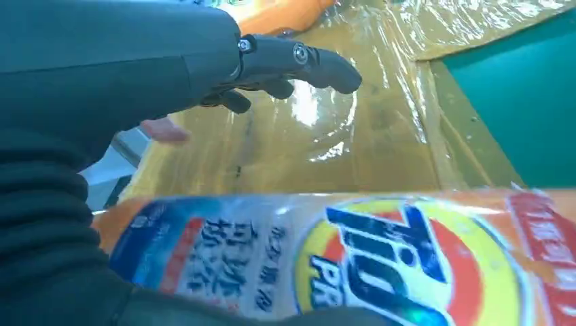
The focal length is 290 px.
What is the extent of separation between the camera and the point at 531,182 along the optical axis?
0.152 m

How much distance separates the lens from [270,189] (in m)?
0.222

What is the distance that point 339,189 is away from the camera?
0.197 metres
